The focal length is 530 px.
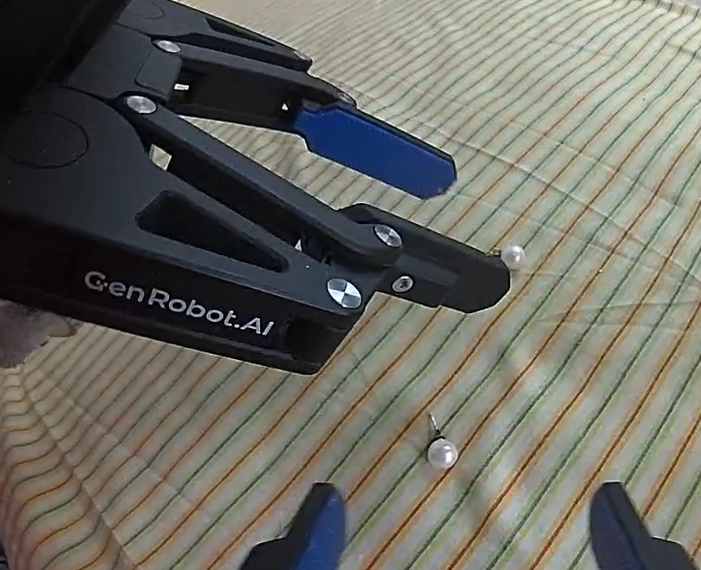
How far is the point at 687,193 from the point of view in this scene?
7.13 inches

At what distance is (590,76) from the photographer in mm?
241

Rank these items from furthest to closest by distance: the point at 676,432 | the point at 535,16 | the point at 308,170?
the point at 535,16 > the point at 308,170 > the point at 676,432

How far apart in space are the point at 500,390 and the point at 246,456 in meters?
0.085

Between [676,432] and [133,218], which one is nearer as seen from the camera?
[133,218]

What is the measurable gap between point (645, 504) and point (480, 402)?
0.192 feet

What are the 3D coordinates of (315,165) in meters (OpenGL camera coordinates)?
(-0.017, 0.056, -0.247)

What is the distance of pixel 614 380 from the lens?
0.479 ft

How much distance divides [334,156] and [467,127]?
0.093 meters

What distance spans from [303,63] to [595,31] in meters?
0.200

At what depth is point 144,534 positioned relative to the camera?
16.0 centimetres

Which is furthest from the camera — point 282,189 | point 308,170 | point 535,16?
point 535,16

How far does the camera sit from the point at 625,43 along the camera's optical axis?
10.05 inches

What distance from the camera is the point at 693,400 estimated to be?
13.4cm

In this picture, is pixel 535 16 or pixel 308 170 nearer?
pixel 308 170

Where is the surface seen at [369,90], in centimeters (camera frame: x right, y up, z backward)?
(0.7, 10.4, -27.5)

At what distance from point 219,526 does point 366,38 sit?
28.4cm

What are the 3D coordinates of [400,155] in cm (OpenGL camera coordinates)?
(1.5, 4.3, -17.2)

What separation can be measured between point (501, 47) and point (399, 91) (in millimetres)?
68

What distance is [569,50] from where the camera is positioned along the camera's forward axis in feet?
0.860

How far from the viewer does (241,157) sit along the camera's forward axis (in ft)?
0.347

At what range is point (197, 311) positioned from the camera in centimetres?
8.5

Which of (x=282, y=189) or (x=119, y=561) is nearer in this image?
(x=282, y=189)
